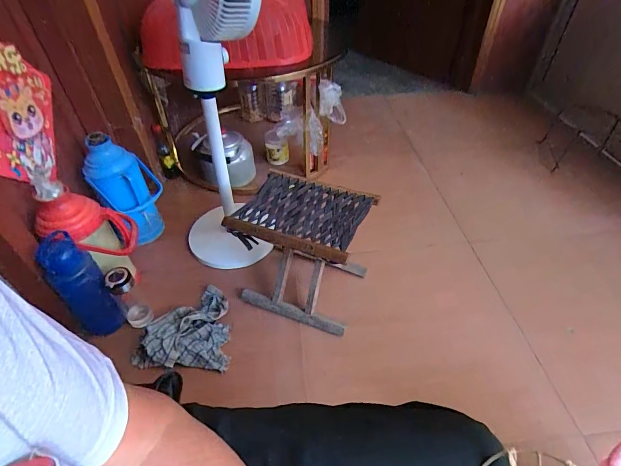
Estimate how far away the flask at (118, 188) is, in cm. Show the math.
Opposite edges: (84, 140), (164, 227)
True size ≈ 36.5 cm
Size in pixels = sqrt((164 - 84)^2 + (227 - 140)^2) = 118 px
Focal length ≈ 360 px
Depth = focal length * true size / size in pixels = 360 * 36.5 / 118 = 111.4 cm
